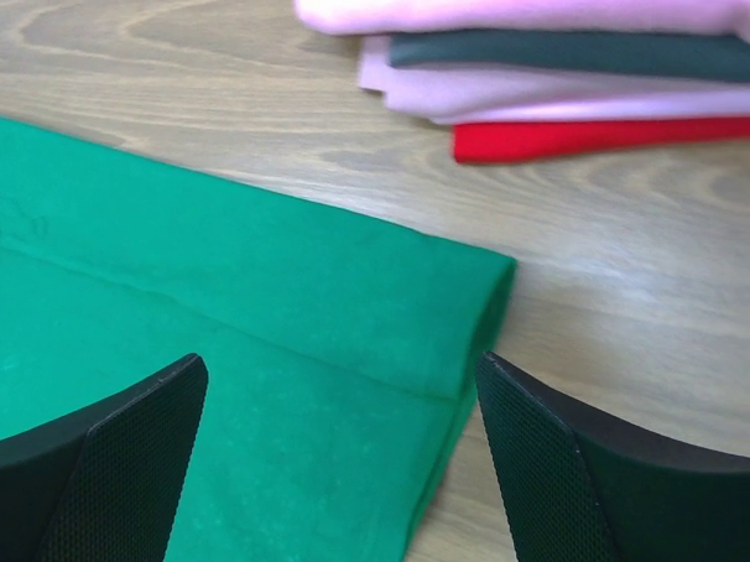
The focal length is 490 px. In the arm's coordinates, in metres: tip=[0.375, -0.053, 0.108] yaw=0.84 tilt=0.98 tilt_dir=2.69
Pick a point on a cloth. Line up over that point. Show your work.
Cloth: at (448, 93)
Where the gripper would land: (417, 349)
Error right in the image ~ 0.023 m
Error up in the image ~ 0.109 m
Image right, in the arm's axes = (cos(yaw), sin(yaw)) = (cos(0.84), sin(0.84)) = (0.667, 0.745)
Image up, in the arm's axes = (-sin(yaw), cos(yaw)) = (-0.745, 0.667)
Move = error right * image right + error up * image up = 0.023 * (0.667, 0.745) + 0.109 * (-0.745, 0.667) = (-0.066, 0.090) m
New position = tip + move = (0.375, -0.053) + (-0.066, 0.090) = (0.309, 0.037) m
Length of the move = sqrt((-0.066)**2 + 0.090**2) = 0.112 m
Lined up already (within 0.02 m)? 0.112 >= 0.02, so no
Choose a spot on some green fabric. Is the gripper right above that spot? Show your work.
Green fabric: at (338, 324)
Where the gripper would land: (417, 349)
Error right in the image ~ -0.042 m
Error up in the image ~ 0.012 m
Image right, in the arm's axes = (cos(yaw), sin(yaw)) = (cos(0.84), sin(0.84)) = (0.667, 0.745)
Image up, in the arm's axes = (-sin(yaw), cos(yaw)) = (-0.745, 0.667)
Move = error right * image right + error up * image up = -0.042 * (0.667, 0.745) + 0.012 * (-0.745, 0.667) = (-0.037, -0.023) m
New position = tip + move = (0.375, -0.053) + (-0.037, -0.023) = (0.338, -0.076) m
Length of the move = sqrt((-0.037)**2 + (-0.023)**2) = 0.044 m
Lined up (within 0.02 m)? 0.044 >= 0.02, so no
